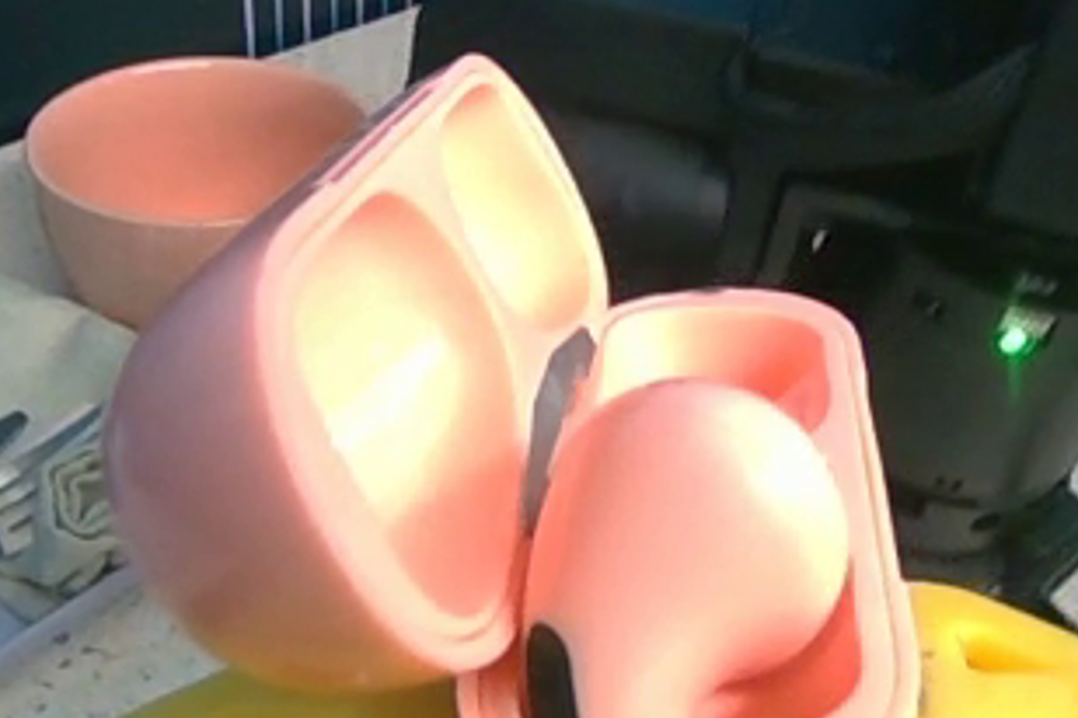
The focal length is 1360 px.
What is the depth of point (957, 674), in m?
0.071
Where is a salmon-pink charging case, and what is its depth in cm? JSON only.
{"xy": [402, 413], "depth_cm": 6.5}
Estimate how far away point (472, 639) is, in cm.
5.8
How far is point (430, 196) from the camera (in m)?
0.079
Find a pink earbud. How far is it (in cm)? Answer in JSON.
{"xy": [692, 541], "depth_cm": 5.8}
